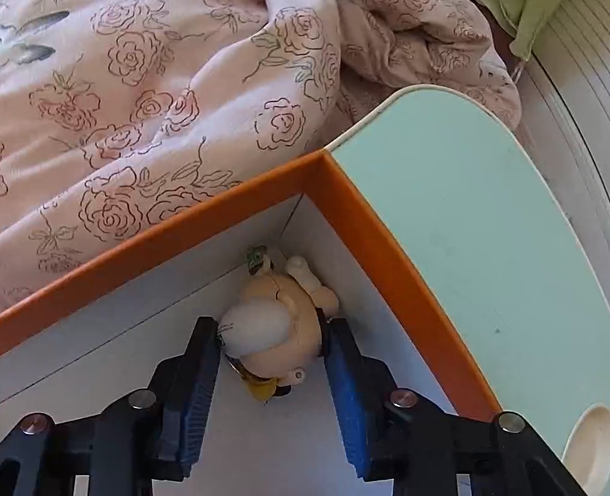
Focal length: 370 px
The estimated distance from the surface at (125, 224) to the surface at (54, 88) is 9.5 centimeters.
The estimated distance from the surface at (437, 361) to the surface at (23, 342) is 11.4 centimeters.
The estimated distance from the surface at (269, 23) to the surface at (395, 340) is 17.0 centimeters.
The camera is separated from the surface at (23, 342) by 7.8 centimeters.
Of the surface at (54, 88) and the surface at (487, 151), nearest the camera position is the surface at (54, 88).
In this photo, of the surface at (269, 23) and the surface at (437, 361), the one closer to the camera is the surface at (437, 361).
